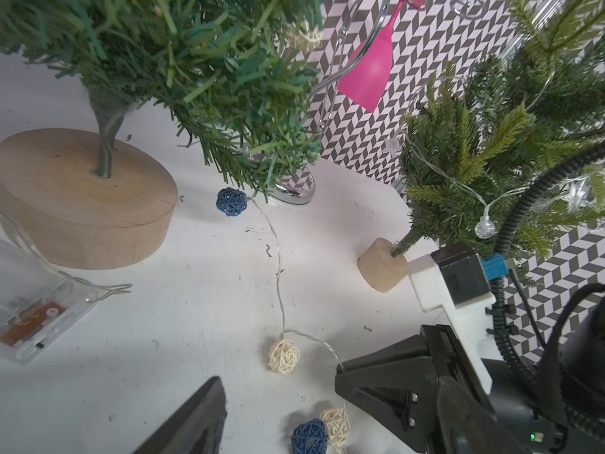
From which side should air be blown at the tree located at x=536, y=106 to move it away from the photo's middle, left or right?
Answer: Left.
If this photo were mirrored left-to-right, would the tree appear on the right or left of the blue ball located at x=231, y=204?
Answer: Left.
